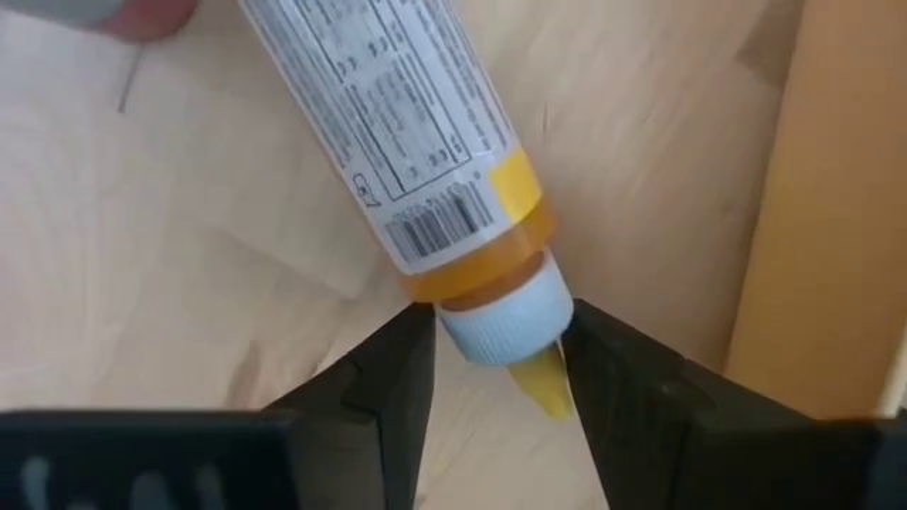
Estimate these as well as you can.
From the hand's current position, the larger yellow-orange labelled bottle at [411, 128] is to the left.
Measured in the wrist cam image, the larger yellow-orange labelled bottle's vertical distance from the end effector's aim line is 48 millimeters up.
